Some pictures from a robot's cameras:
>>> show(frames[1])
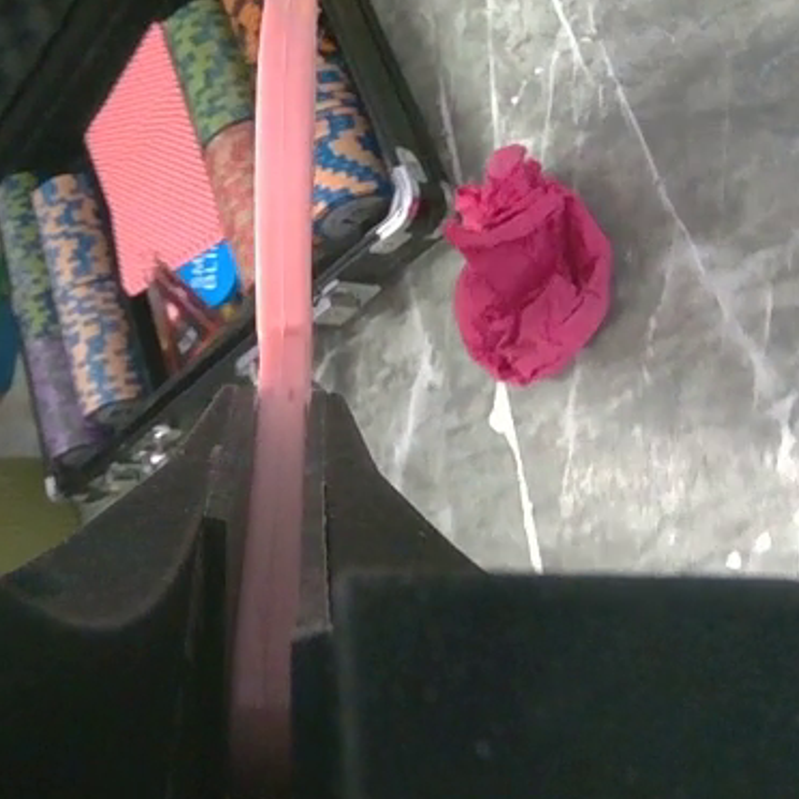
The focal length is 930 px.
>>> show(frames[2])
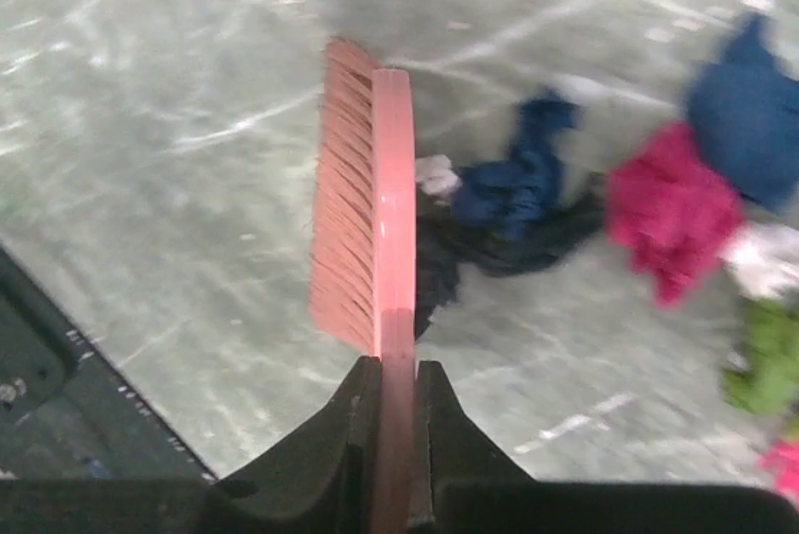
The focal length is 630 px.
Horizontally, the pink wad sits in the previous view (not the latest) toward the right.
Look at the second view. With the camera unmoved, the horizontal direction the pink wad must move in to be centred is left.
